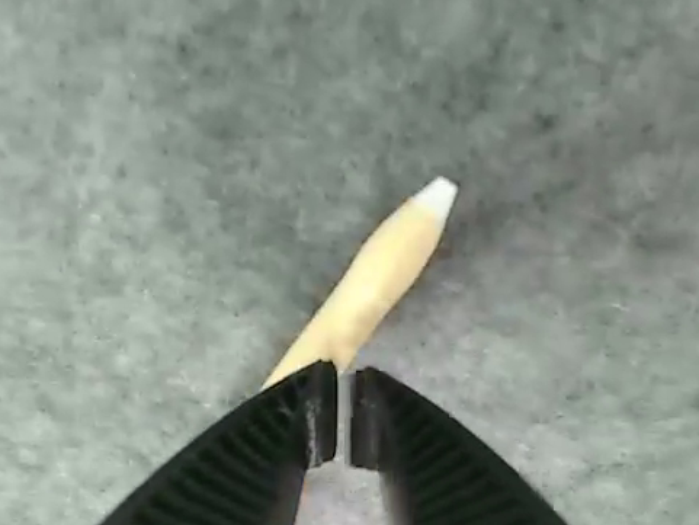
> Can you estimate how far the cream pen at (381, 269) is from the worktop at (643, 147)? [cm] Format: JSON
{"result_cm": 5.2}
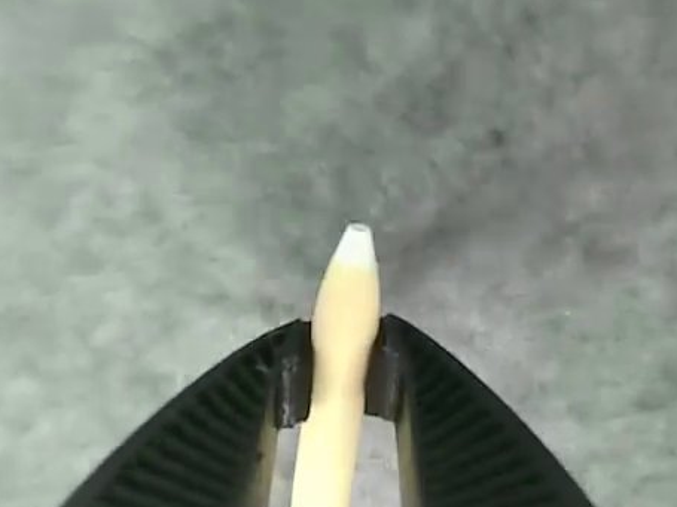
> Can you estimate how far the spot at (536, 296) is from the cream pen at (345, 292)? [cm] Format: JSON
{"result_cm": 4.6}
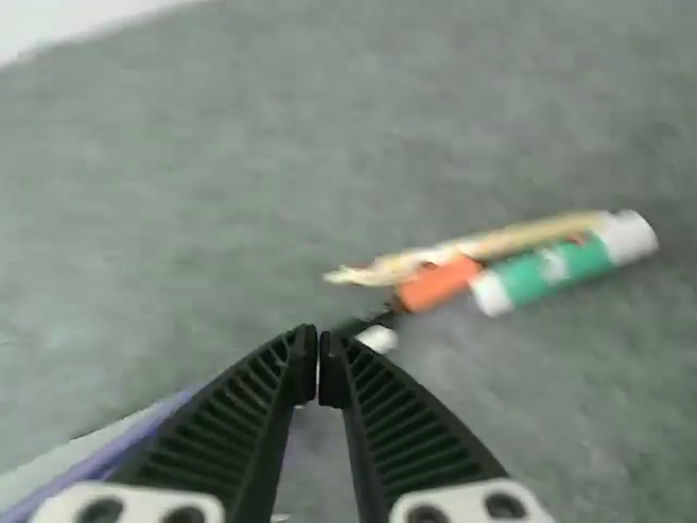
> Can you estimate how far the cream pen at (490, 243) is from the orange marker at (436, 288)? [cm] Format: JSON
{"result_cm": 3.7}
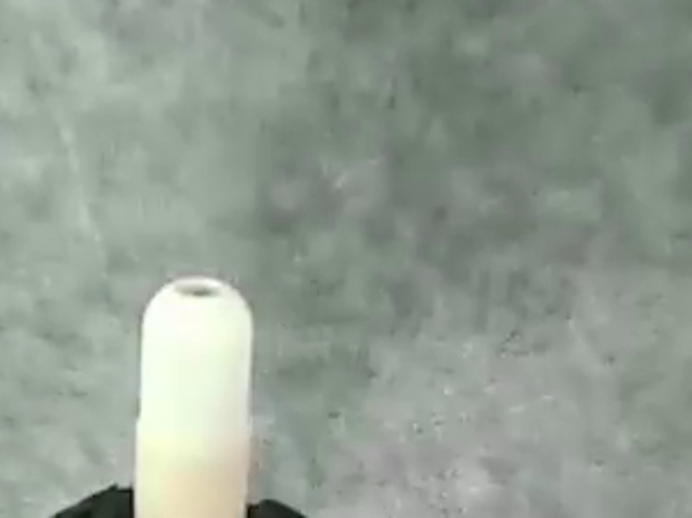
> Can you estimate how far the white pen at (193, 410) is from the spot at (221, 58)? [cm] Format: JSON
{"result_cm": 5.0}
